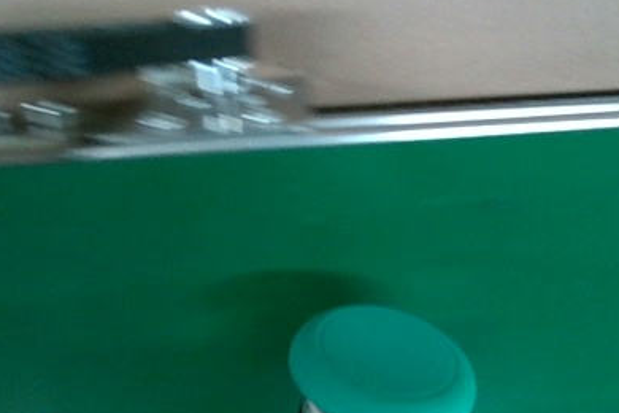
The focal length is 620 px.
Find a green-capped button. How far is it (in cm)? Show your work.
Location: (378, 367)
Opposite edges: (290, 350), (474, 396)
Apparent size = √((474 − 290)² + (396 − 350)²) = 190 px
Actual size ≈ 3.9 cm
Distance = focal length × actual size / apparent size = 620 × 3.9 / 190 = 12.7 cm
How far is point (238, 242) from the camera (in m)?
0.158
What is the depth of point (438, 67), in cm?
21.7
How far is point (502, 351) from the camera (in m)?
0.188
